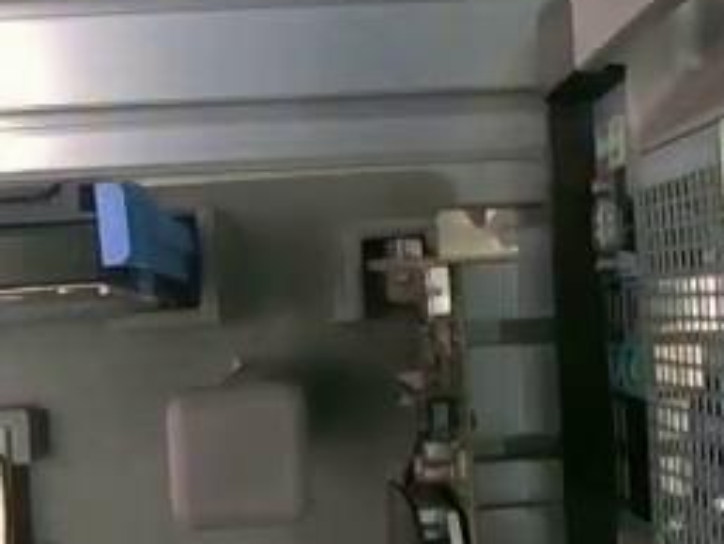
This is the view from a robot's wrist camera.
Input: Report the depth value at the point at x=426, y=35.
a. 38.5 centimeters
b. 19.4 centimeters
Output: a
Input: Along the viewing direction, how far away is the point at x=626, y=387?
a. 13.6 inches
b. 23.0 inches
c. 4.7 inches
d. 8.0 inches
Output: a
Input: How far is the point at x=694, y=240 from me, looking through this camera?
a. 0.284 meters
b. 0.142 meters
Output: a
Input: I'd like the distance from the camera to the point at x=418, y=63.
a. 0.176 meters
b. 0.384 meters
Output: b
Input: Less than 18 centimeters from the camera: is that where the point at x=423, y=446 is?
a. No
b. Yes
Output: a
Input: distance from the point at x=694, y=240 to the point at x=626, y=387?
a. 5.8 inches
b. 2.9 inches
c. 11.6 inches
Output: b
